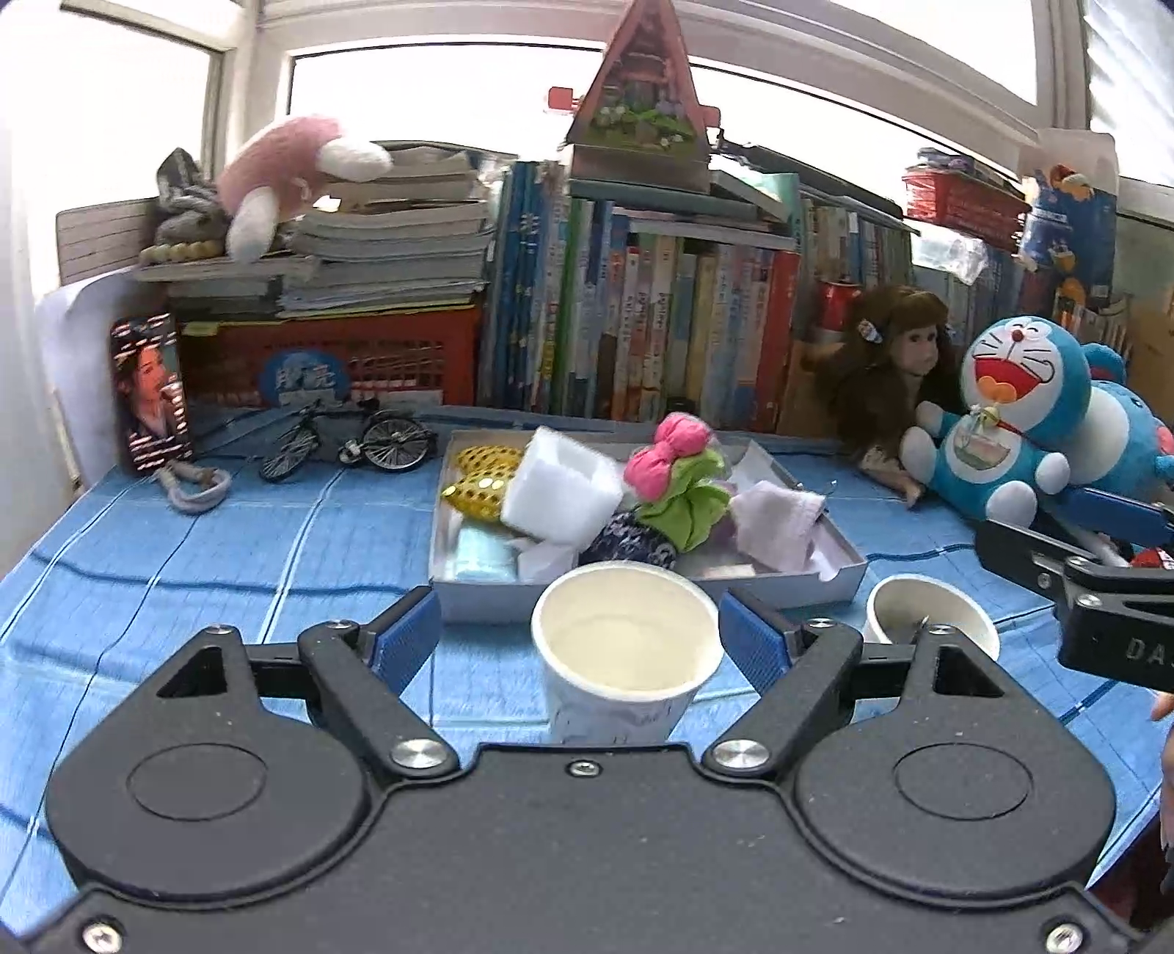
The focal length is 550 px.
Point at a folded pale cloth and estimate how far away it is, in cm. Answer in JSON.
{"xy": [777, 518], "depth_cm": 37.3}
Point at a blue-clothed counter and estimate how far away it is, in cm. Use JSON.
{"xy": [221, 544], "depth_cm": 34.9}
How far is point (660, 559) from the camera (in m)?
0.36
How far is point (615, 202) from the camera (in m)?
0.54
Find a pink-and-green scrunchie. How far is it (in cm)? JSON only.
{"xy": [678, 478], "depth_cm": 35.2}
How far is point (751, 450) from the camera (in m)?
0.54
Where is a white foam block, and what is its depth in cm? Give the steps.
Location: (562, 492)
Edge pixels: (541, 541), (586, 446)
Size in the image = √((586 - 541)² + (541 - 446)²) = 105 px
Actual size ≈ 6.9 cm
Depth = focal length × actual size / size in the image = 550 × 6.9 / 105 = 36.1 cm
